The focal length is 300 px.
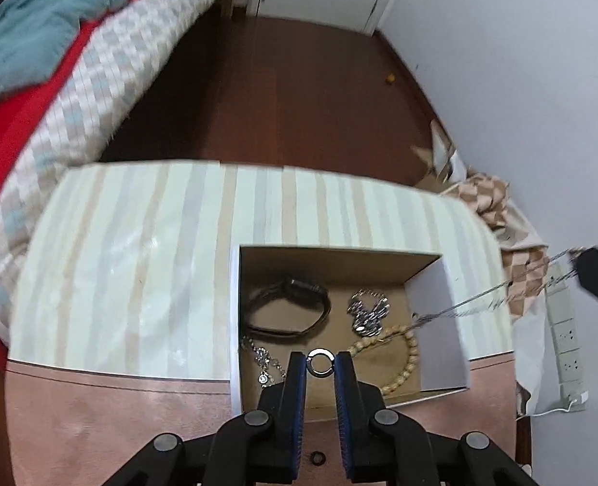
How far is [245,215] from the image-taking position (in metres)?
0.296

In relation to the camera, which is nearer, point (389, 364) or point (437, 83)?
point (389, 364)

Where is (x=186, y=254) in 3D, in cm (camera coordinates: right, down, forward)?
(-10.5, 0.8, 26.4)

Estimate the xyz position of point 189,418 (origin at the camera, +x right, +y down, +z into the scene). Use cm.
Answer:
(-9.2, 13.7, 19.6)

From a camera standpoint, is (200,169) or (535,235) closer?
(200,169)

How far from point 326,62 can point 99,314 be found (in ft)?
5.249

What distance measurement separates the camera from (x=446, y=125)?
116.1cm

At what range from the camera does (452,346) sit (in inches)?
8.28

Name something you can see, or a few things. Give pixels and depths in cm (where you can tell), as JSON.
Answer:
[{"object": "open cardboard box", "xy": [440, 341], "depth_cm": 22.7}, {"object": "tiny black ring", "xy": [316, 459]}, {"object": "silver chain", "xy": [460, 304]}, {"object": "striped cloth", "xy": [122, 264], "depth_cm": 24.5}, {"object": "small silver ring", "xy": [320, 362]}, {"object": "black watch band", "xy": [286, 310]}]

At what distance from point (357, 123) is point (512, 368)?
1.088 m

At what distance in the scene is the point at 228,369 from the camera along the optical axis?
22.3cm

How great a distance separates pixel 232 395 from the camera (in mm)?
155

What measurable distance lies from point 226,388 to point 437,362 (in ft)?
0.609

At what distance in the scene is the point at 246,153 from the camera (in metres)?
0.934

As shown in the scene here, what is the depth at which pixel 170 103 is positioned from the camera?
99.8 centimetres

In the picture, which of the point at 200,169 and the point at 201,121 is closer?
the point at 200,169

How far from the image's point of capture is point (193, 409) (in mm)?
200

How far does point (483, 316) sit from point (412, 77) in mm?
1557
